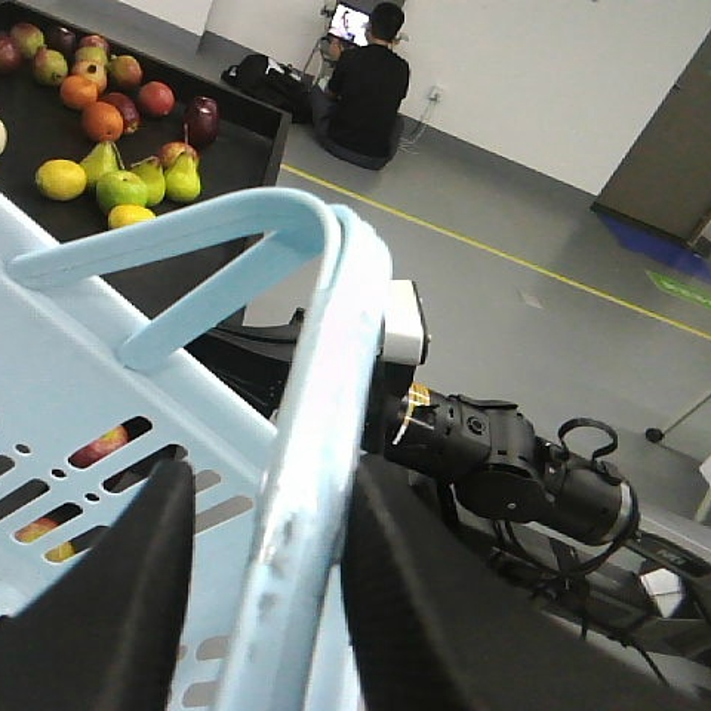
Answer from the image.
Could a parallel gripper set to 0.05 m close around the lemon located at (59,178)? Nope.
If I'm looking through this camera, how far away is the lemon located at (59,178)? 1.148 m.
